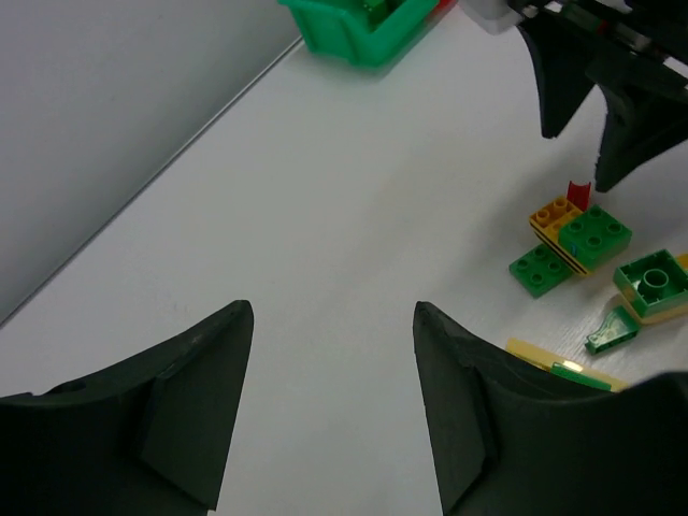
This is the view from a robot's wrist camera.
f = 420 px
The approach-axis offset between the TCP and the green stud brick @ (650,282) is 7 centimeters.
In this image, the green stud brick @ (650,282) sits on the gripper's right.
